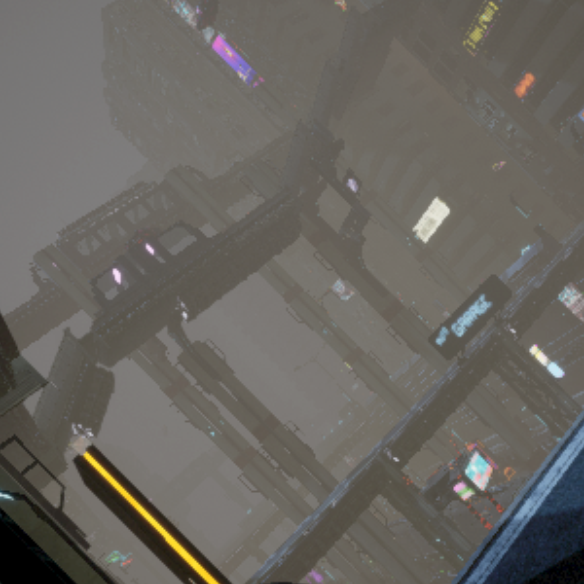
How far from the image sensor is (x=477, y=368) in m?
41.8

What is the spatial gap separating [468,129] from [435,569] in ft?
177

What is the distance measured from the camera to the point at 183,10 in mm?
89490

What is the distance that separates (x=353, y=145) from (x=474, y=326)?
4669cm

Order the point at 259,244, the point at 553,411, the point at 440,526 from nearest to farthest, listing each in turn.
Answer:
the point at 440,526
the point at 553,411
the point at 259,244

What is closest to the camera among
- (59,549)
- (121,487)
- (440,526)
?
(121,487)

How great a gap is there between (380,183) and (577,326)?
35.0m

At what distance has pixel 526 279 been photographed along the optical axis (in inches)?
2264

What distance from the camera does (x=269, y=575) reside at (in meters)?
32.7

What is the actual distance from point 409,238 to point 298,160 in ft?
77.2

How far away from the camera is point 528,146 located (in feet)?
207

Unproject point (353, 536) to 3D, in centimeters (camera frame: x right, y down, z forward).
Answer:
(465, 1866, 4493)

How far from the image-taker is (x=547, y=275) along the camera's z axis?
46.7 meters

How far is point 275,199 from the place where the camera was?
49500 millimetres

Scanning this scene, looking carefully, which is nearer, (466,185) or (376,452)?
(376,452)

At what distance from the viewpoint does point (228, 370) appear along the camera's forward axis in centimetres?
4872

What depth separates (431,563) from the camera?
159ft

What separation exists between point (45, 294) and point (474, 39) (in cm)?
4511

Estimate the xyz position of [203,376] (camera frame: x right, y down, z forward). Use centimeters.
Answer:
(-660, 666, 4800)

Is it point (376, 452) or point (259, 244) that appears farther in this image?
point (259, 244)

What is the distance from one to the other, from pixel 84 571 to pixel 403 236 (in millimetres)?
60884

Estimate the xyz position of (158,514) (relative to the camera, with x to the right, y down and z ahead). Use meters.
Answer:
(-2.46, 4.16, 11.34)

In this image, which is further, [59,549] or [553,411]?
[553,411]
